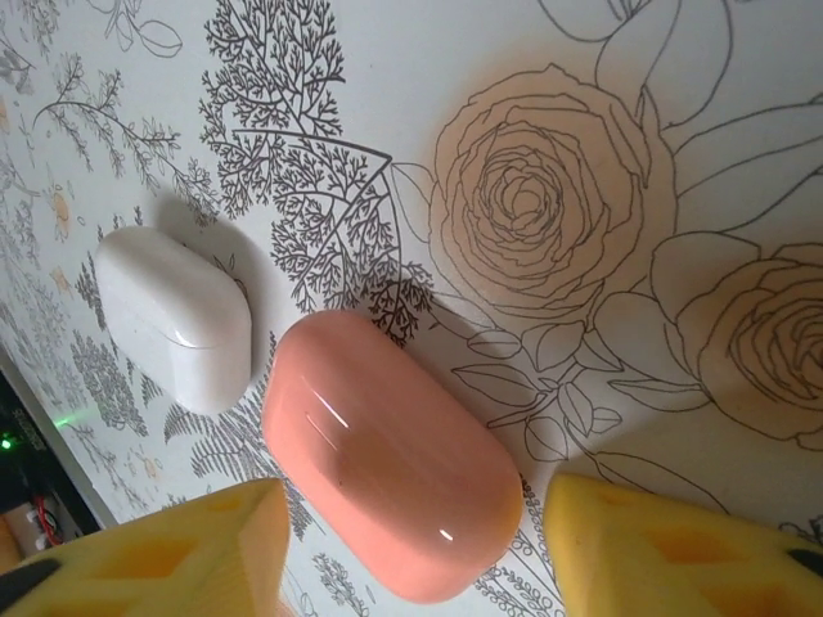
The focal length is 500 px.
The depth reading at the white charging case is 12.3 cm.
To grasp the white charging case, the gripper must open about 5.8 cm.
